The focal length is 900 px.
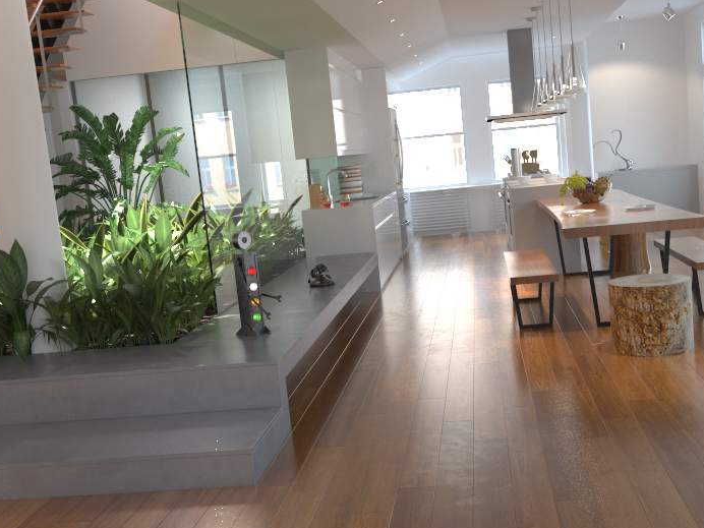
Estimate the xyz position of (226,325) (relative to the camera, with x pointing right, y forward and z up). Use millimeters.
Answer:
(-726, 5258, -355)

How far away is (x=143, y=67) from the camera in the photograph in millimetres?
9073

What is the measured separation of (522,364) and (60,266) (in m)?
2.64

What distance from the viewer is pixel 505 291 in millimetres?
7694

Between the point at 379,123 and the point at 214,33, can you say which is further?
the point at 379,123

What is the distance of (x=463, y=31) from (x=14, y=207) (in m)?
6.42

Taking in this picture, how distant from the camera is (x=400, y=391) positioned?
4.81m

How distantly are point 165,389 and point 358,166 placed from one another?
6.19m

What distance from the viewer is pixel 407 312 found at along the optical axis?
7.15 m

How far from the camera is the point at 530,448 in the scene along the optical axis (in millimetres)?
3698

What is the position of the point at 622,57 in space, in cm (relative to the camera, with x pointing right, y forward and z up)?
(368, 1222, 281)

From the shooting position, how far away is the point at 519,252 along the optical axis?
713 centimetres

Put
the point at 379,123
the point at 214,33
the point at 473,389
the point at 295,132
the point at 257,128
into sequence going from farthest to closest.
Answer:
1. the point at 379,123
2. the point at 295,132
3. the point at 257,128
4. the point at 214,33
5. the point at 473,389

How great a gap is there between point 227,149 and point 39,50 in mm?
2222

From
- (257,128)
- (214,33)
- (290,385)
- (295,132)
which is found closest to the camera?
(290,385)

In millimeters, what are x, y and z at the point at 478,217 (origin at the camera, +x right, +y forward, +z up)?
(1876, 13304, 692)

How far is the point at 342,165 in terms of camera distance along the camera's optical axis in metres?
10.9

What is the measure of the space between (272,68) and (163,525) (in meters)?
5.19

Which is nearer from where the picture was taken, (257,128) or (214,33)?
(214,33)

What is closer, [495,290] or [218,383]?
[218,383]

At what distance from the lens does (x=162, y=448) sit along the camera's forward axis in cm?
374

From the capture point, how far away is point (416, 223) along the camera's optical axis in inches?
525

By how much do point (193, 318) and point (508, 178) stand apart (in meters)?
6.28
